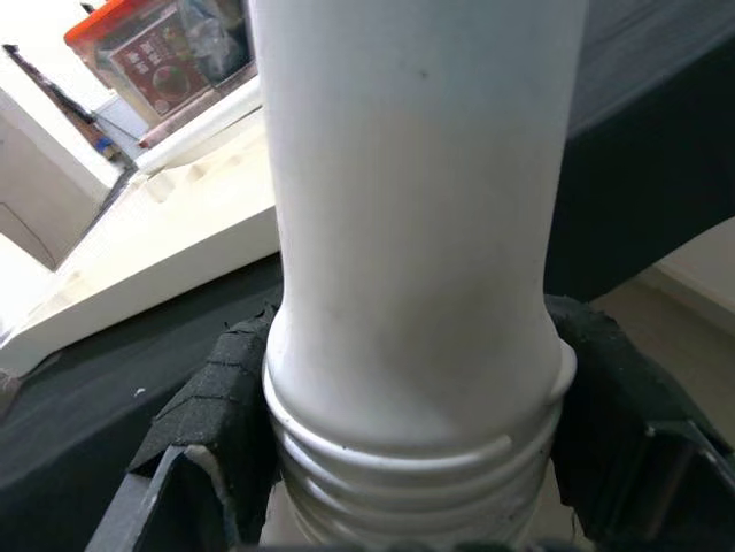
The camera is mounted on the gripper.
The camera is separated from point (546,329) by 6.6 cm.
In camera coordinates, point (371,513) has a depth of 6.5 cm.
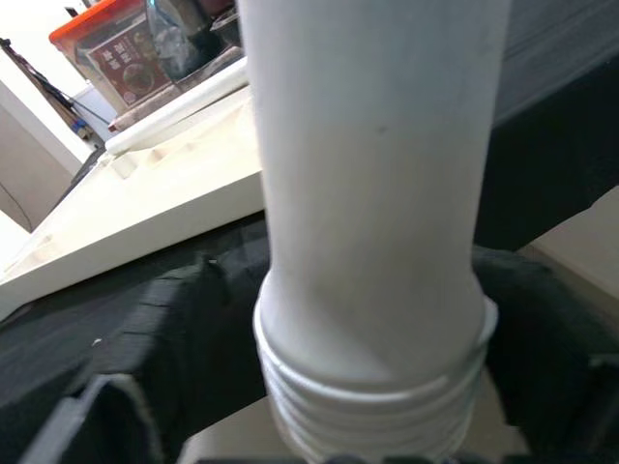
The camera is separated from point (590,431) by 6.1 cm.
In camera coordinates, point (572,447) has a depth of 6.3 cm.
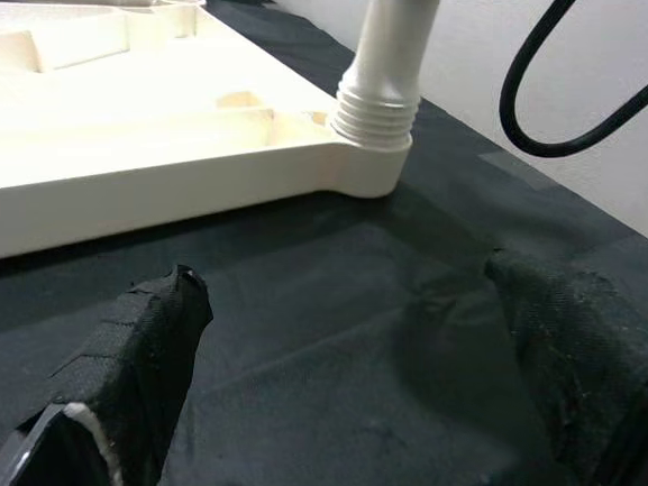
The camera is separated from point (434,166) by 38.1 cm.
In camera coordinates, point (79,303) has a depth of 19.5 cm.
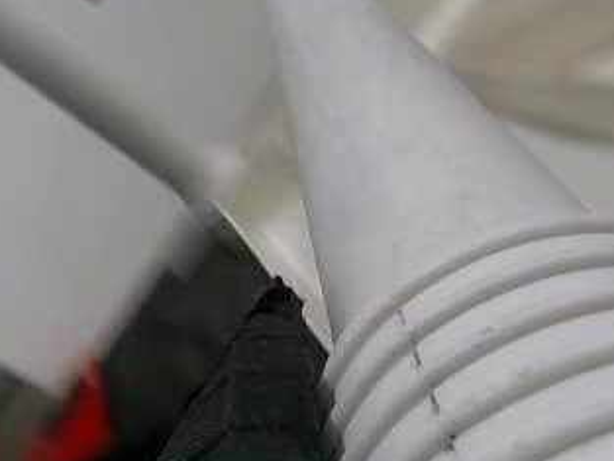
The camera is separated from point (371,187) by 10.4 cm.
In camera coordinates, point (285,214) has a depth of 40.5 cm.
